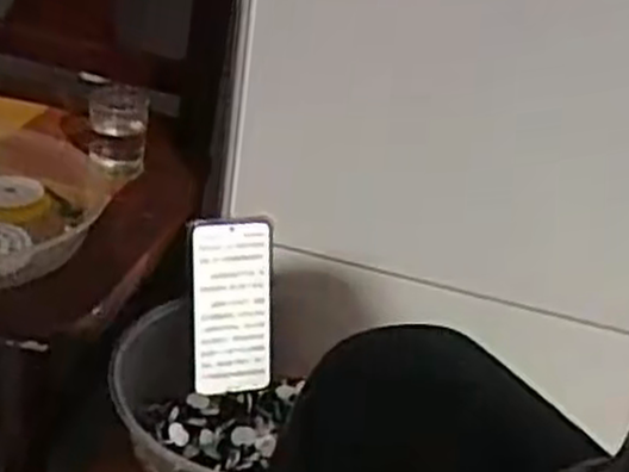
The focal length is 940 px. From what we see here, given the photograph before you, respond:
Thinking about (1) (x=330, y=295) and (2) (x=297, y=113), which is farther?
(1) (x=330, y=295)

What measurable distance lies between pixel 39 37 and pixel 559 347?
0.644m

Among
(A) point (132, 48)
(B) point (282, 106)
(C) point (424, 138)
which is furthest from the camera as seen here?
(A) point (132, 48)

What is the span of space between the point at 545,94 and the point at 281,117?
0.761 ft

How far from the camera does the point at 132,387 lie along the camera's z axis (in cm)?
82.3

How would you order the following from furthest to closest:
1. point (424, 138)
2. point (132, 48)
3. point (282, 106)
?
point (132, 48) > point (424, 138) > point (282, 106)

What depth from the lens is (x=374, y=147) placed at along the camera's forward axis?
2.668 ft

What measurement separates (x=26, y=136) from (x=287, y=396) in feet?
1.092

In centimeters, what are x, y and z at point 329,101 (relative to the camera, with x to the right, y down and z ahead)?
(1.1, -10.6, 74.8)

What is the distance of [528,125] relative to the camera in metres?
0.840

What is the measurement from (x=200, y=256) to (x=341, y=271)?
0.414 ft

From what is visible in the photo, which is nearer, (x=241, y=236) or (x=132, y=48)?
(x=241, y=236)

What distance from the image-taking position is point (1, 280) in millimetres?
691

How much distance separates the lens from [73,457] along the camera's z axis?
0.865 meters

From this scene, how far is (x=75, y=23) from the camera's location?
100.7 cm

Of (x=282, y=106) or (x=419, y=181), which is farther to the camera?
(x=419, y=181)

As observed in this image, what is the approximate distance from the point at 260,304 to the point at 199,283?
0.059 meters

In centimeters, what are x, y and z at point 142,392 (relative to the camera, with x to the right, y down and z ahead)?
(-15.5, 14.0, 82.9)

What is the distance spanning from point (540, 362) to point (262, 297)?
0.816ft

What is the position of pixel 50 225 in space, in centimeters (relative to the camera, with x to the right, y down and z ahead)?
(-22.3, -0.8, 77.7)

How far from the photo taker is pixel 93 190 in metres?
0.844

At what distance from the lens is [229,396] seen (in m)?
0.824

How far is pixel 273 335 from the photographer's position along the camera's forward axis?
83.9 cm
